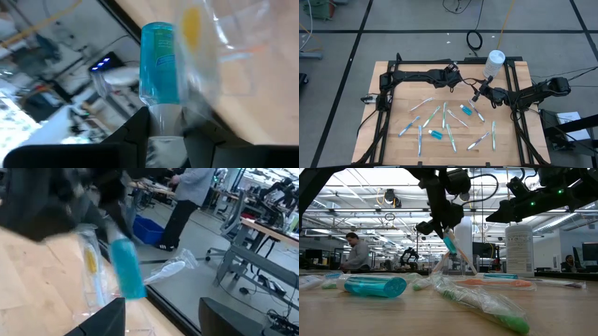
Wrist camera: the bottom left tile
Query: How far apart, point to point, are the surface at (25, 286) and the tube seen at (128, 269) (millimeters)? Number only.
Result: 220
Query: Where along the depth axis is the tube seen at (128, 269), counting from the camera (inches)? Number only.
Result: 10
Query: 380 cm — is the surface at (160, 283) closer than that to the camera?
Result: Yep
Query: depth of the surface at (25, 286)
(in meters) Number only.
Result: 0.37
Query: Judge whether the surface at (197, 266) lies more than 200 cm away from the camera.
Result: Yep
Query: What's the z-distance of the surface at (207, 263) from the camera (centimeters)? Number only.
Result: 329
